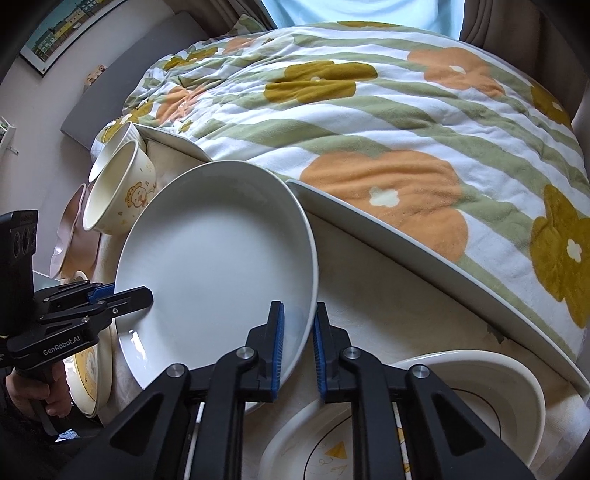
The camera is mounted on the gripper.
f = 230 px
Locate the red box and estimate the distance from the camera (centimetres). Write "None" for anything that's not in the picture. None
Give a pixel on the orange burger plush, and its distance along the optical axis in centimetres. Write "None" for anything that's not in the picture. None
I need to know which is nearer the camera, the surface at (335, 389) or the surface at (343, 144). Going with the surface at (335, 389).
